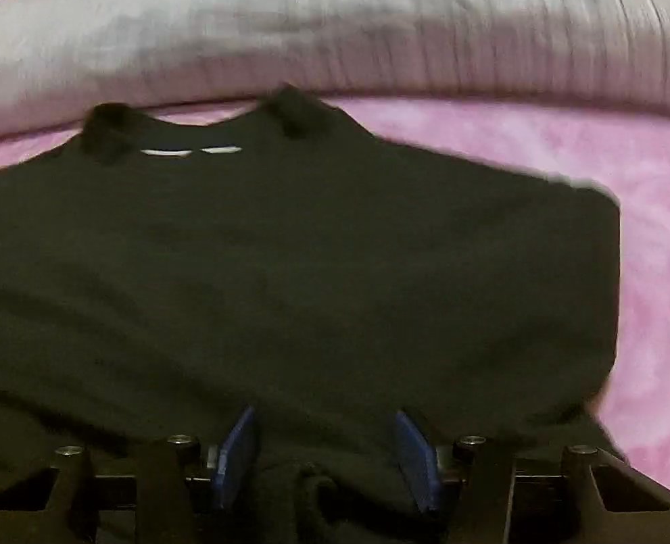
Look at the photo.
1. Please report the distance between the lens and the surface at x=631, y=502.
Roughly 6.7 centimetres.
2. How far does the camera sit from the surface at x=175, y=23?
Maybe 29.7 centimetres.
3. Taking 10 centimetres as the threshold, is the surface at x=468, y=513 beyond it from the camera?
No.
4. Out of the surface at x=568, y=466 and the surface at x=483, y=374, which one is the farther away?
The surface at x=483, y=374 sits farther back.
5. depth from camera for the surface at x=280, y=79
Around 30.9 centimetres.
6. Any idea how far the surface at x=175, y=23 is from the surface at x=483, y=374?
I'd say 29.2 centimetres.
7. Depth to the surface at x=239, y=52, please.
It's roughly 29.8 centimetres from the lens.
